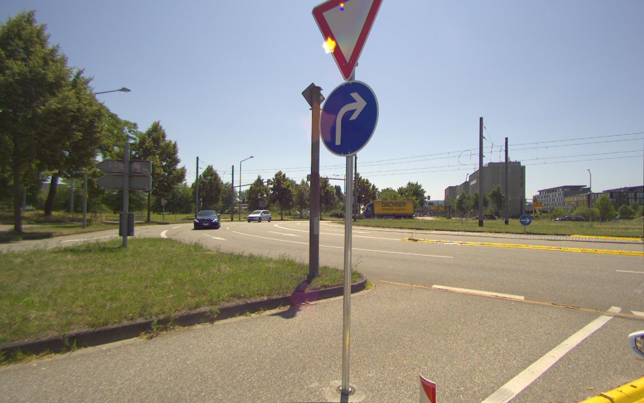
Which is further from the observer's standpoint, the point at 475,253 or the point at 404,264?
the point at 475,253

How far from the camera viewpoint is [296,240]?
14.8m

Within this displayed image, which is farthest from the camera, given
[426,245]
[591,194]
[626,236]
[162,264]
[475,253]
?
[591,194]

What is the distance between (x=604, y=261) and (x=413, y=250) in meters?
5.27

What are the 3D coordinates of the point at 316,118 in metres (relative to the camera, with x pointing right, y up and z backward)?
(-0.06, 0.69, -2.76)

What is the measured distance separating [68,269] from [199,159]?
41245 millimetres

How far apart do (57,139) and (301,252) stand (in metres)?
16.3

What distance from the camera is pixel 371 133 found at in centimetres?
259

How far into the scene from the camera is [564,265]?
8.60 m

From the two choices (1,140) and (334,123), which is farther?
(1,140)

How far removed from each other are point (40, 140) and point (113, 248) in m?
12.1

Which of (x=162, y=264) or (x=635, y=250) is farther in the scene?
(x=635, y=250)

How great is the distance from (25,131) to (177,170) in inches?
890

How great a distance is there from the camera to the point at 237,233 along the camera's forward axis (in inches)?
737

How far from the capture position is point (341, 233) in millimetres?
18464

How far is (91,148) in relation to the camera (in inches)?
875

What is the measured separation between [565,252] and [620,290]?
550cm

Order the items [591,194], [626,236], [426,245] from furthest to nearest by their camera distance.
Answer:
[591,194] → [626,236] → [426,245]

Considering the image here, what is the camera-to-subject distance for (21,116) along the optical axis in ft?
63.0

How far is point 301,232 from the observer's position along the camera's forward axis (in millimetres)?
19267

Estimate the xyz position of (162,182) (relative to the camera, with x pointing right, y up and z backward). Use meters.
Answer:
(-19.19, 2.47, -39.09)

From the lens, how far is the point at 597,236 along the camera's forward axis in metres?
15.4

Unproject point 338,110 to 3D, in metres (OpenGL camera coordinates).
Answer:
(0.12, 0.78, -2.87)
